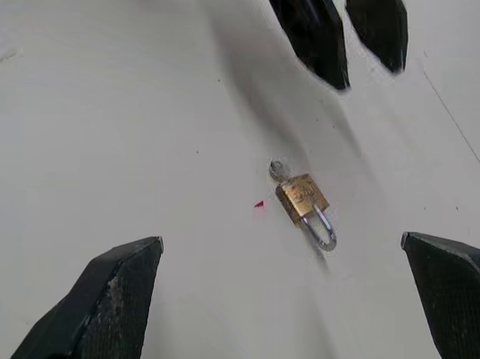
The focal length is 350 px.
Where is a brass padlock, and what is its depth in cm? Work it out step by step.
Location: (302, 200)
Edges: (276, 161), (334, 248)
Span in pixels = sqrt((334 - 276)^2 + (248 - 161)^2) = 105 px
True span: about 6.3 cm
Distance from the camera = focal length * true span / span in pixels = 350 * 6.3 / 105 = 21.0 cm
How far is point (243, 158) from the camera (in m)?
0.207
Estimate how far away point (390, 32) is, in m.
0.183
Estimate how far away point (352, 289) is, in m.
0.191
